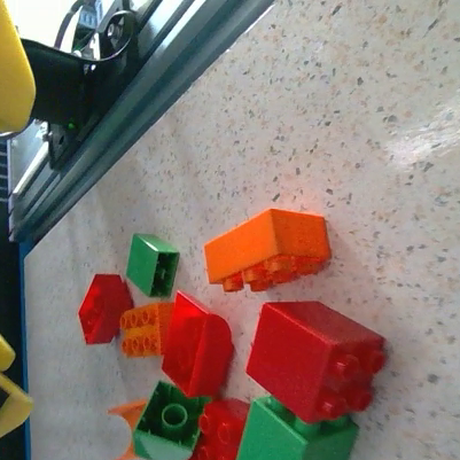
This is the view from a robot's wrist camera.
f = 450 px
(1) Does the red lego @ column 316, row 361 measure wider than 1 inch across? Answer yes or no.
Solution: Yes
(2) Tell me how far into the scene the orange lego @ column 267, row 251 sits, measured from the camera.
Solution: 6.9 inches
